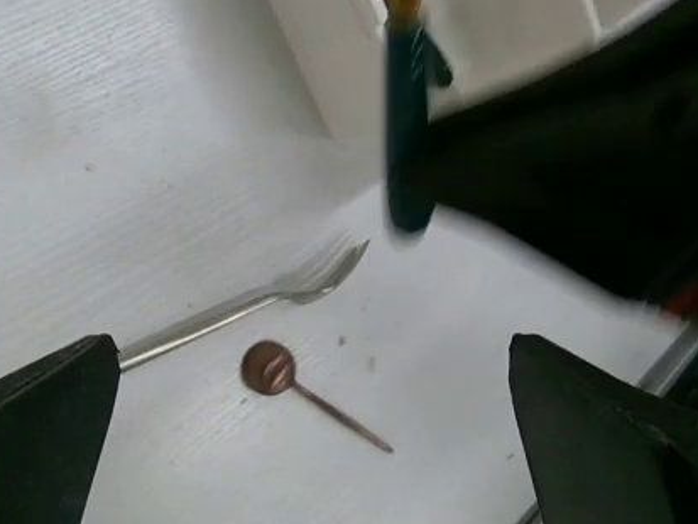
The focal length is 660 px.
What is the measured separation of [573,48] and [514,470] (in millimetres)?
294

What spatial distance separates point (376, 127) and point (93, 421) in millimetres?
239

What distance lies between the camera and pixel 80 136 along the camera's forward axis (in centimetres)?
31.1

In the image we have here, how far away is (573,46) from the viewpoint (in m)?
0.384

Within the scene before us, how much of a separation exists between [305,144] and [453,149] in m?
0.196

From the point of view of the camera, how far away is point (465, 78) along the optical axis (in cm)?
43.7

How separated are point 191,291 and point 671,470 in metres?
0.291

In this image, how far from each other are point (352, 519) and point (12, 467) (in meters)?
0.333

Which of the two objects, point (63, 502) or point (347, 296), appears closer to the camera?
point (63, 502)

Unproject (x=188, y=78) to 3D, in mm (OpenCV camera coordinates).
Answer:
(-83, -94, 340)

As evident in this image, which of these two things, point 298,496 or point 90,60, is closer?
point 90,60

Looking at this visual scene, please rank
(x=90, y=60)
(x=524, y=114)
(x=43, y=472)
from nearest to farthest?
(x=43, y=472) < (x=524, y=114) < (x=90, y=60)

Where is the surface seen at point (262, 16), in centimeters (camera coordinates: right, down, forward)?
(-4.7, -13.4, 36.1)

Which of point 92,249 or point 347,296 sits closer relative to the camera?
point 92,249

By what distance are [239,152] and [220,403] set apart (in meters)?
0.135

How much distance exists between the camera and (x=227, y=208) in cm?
35.4

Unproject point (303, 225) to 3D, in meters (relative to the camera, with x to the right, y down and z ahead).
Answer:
(-0.026, -0.021, 0.380)

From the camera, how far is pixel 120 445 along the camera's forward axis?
0.326 meters

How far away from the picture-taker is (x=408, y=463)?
0.428 metres

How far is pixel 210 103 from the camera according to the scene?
346 mm

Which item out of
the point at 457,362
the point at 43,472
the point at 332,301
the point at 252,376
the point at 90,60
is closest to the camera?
the point at 43,472

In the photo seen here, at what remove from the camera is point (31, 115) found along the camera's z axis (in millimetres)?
299

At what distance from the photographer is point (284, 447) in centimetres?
37.7
